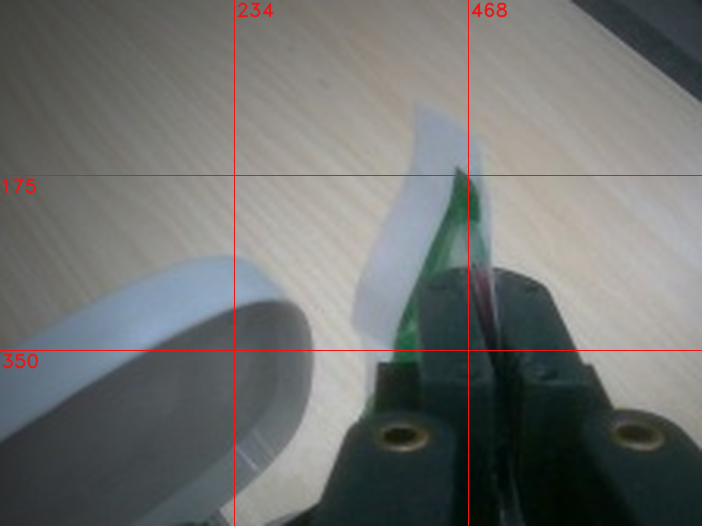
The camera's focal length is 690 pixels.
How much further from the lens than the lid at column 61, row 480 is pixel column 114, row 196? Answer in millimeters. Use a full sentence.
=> The additional distance from the camera to pixel column 114, row 196, beyond the lid at column 61, row 480, is 213 mm.
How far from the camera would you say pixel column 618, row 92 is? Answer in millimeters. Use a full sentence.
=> Along the camera's viewing axis, pixel column 618, row 92 is 420 mm out.
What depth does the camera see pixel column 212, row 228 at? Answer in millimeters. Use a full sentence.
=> Pixel column 212, row 228 appears at a camera distance of 330 mm.
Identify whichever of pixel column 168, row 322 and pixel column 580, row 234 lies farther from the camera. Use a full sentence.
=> Comparing pixel column 580, row 234 and pixel column 168, row 322, the more distant object is pixel column 580, row 234.
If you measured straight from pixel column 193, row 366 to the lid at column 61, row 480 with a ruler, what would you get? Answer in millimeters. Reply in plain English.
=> Straight-line distance, pixel column 193, row 366 to the lid at column 61, row 480: 30 mm.
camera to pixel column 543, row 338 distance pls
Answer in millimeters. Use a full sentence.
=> Pixel column 543, row 338 sits 85 mm from the camera.
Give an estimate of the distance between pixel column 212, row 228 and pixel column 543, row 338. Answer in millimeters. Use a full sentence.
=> The direct distance between pixel column 212, row 228 and pixel column 543, row 338 works out to 262 mm.
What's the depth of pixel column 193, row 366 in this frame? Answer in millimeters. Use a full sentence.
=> From the viewpoint of this photo, pixel column 193, row 366 is 119 mm away.
